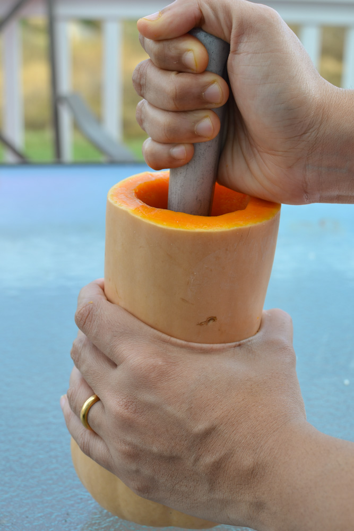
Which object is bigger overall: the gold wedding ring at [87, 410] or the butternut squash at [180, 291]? The butternut squash
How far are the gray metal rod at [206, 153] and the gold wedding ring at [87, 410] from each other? Around 17.0 cm
